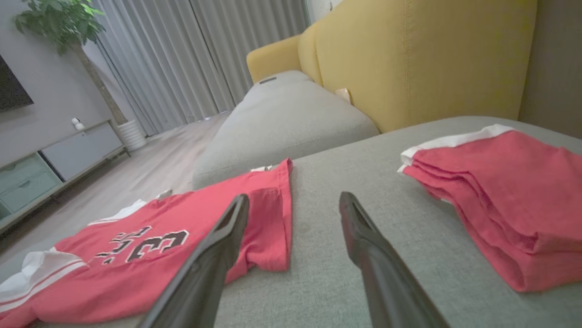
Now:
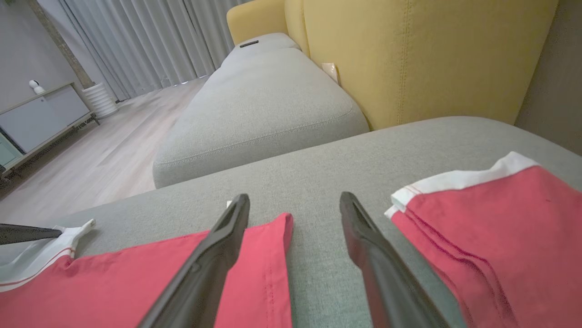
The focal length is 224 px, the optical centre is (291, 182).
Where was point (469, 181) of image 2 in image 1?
[459, 141]
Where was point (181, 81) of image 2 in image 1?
[204, 117]
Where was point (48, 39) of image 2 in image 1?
[90, 83]
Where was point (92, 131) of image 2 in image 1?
[123, 162]
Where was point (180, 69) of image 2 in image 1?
[203, 106]
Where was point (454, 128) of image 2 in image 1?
[455, 123]
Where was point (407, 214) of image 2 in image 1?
[413, 164]
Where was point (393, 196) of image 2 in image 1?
[403, 154]
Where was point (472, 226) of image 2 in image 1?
[460, 161]
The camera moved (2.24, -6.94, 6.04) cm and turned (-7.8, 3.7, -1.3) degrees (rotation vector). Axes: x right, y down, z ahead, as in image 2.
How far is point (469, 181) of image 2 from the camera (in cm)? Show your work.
Same point in image 1: (459, 141)
Lens distortion: small
Without the rotation = (459, 141) rotated by (7.8, -3.7, 1.3) degrees = (444, 115)
Shift in y = 115 − 181 = -66 px
Pixels from centre = 115 − 182 = -67 px
Depth = (focal length × move down − pixels from centre × move ahead) / shift = (224 × (-6.94) − (-67) × 6.04) / (-66) = (-1554.56 − (-404.68)) / (-66) = -1149.88 / (-66) = 17.4 cm
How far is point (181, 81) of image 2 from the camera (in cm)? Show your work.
Same point in image 1: (204, 117)
Lens distortion: small
Without the rotation = (204, 117) rotated by (7.8, -3.7, 1.3) degrees = (184, 78)
Shift in x = 184 − 181 = 3 px, too small to triangulate
Estimated depth ≈ 330.6 cm
